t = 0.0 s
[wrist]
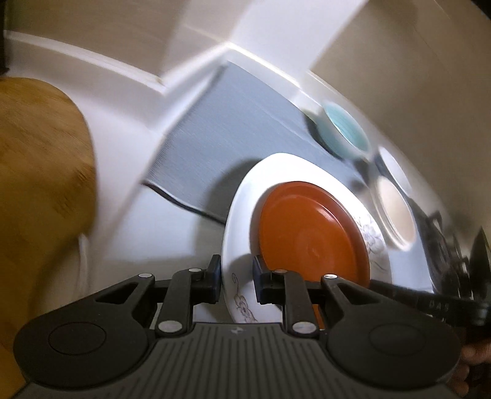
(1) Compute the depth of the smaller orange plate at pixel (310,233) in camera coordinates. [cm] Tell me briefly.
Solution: Approximately 20.8 centimeters.
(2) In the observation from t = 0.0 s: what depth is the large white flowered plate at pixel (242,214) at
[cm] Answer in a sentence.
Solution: The large white flowered plate at pixel (242,214) sits about 17.2 centimeters away.
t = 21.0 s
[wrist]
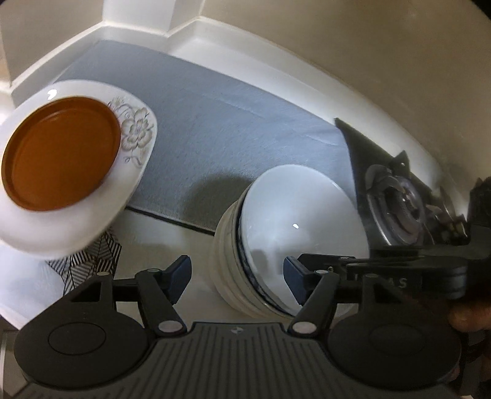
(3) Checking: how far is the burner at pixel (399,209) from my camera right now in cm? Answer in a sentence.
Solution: That's 33.2 centimeters.
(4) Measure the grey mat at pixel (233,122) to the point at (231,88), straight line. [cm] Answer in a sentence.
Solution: It comes to 8.5 centimeters.
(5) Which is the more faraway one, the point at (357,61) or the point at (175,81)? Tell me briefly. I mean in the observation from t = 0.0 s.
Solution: the point at (357,61)
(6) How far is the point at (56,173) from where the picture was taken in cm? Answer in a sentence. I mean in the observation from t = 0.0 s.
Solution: It's 13.5 centimeters away.
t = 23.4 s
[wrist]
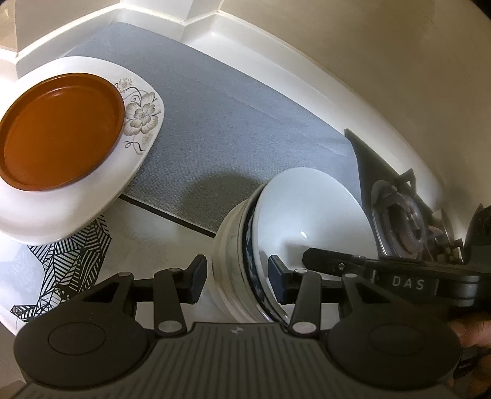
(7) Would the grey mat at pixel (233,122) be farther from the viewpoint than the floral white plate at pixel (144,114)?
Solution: yes
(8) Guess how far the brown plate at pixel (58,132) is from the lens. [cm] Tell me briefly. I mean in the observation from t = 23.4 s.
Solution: 16.3 centimeters.
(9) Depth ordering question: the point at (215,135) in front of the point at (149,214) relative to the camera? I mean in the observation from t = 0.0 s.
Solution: no
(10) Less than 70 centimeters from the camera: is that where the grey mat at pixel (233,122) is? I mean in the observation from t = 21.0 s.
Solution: yes
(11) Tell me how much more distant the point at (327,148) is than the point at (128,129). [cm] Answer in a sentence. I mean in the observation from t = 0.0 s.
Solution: Depth difference is 16.6 centimeters.
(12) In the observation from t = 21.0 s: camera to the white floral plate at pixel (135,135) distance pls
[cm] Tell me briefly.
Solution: Estimated at 21.4 centimeters.
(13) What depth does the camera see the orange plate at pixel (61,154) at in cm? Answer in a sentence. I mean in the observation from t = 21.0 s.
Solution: The orange plate at pixel (61,154) sits about 18.5 centimeters away.
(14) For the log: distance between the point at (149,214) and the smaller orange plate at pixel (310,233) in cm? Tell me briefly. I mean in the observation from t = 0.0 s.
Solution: Around 14.3 centimeters, point to point.
